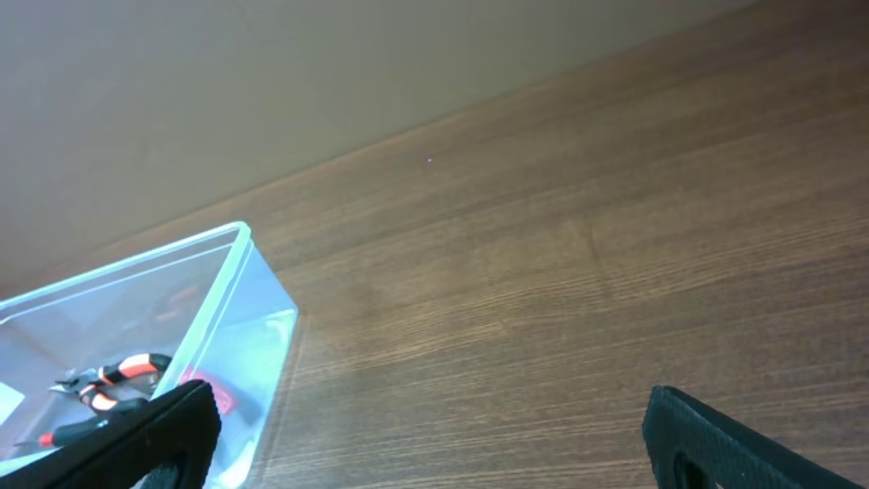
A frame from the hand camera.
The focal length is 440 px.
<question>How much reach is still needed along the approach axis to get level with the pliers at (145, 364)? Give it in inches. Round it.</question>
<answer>10 in</answer>
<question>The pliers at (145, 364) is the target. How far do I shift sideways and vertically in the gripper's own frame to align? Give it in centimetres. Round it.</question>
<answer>Left: 27 cm, then down: 20 cm</answer>
